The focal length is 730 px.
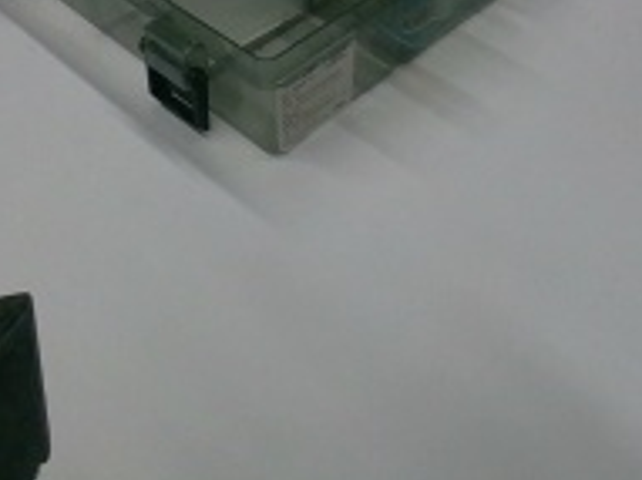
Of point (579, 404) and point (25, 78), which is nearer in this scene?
point (579, 404)

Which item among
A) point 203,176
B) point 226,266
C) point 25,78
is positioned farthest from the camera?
point 25,78

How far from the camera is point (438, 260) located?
221 millimetres

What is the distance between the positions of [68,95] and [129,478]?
5.73 inches

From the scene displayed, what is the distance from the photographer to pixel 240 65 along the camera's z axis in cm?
21.7

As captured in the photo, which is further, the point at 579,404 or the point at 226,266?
the point at 226,266

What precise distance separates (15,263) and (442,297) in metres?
0.128

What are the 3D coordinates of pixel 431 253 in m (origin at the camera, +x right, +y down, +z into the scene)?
(0.034, 0.004, 0.223)

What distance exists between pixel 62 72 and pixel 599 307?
0.668 ft

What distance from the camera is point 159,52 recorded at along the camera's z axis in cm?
23.6

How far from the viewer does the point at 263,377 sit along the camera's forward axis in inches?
7.79

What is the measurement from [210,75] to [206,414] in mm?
106

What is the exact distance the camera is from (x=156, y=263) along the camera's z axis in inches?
8.70

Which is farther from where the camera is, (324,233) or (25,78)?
(25,78)

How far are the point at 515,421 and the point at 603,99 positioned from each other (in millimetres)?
131

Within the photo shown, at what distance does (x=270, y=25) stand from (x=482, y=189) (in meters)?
0.103

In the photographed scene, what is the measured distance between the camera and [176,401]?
0.194 metres

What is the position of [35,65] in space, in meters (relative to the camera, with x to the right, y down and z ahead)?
(-0.106, -0.065, 0.275)

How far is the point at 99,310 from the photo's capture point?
211 millimetres

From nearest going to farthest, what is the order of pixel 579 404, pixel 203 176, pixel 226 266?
pixel 579 404
pixel 226 266
pixel 203 176

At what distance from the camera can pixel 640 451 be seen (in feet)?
0.606

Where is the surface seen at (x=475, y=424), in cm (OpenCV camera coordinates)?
(4.1, 4.9, 19.0)

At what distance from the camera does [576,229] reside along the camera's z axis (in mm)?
227
